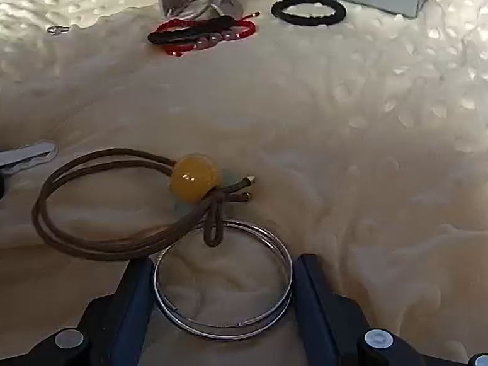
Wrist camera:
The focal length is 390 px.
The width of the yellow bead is 17 millimeters.
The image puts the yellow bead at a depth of 130 millimeters.
